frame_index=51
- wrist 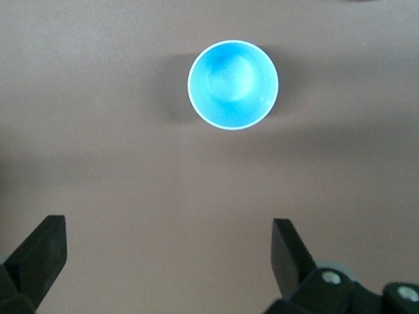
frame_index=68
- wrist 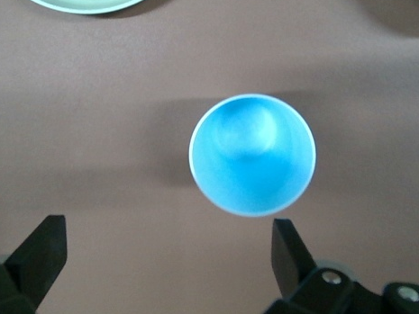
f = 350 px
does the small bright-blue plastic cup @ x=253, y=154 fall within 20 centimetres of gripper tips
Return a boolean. true
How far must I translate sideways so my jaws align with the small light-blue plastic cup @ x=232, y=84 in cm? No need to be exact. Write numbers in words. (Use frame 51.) right by five centimetres
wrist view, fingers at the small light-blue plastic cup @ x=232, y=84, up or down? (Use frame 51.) up
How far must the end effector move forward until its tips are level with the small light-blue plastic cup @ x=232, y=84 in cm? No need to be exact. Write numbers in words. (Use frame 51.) twenty-two centimetres
